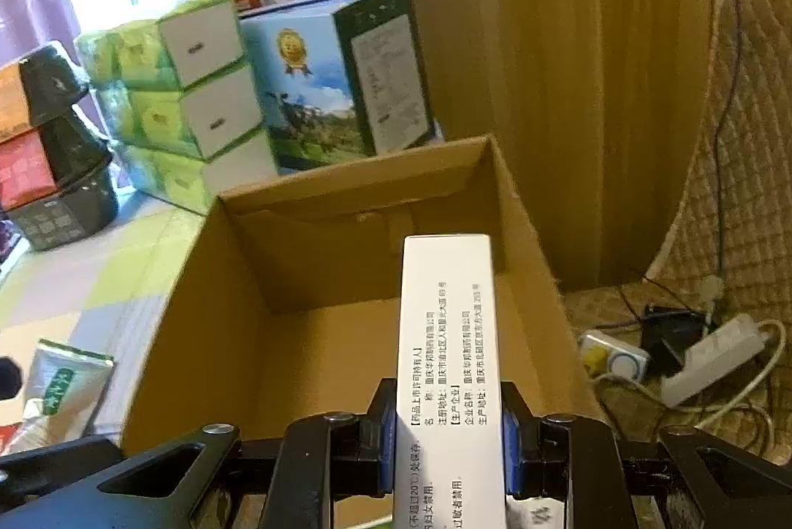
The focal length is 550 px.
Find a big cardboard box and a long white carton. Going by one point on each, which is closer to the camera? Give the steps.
Big cardboard box: pixel (279, 325), depth ~ 45.4 cm
Long white carton: pixel (449, 461), depth ~ 11.1 cm
Depths: 11.1 < 45.4
Answer: long white carton
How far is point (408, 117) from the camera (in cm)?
62.6
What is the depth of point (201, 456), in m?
0.078
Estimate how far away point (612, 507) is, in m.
0.066
